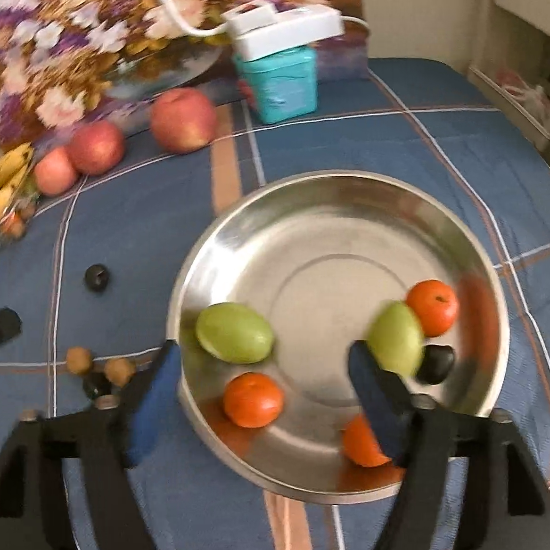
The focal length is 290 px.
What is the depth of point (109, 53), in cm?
25.0
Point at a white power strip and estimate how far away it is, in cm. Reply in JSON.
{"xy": [304, 25], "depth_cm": 21.1}
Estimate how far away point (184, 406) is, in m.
0.158
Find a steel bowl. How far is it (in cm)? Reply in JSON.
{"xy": [317, 249], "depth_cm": 22.3}
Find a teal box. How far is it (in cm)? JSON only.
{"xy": [278, 85], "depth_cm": 25.9}
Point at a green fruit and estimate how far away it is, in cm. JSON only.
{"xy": [231, 332], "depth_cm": 17.3}
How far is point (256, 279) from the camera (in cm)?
22.0
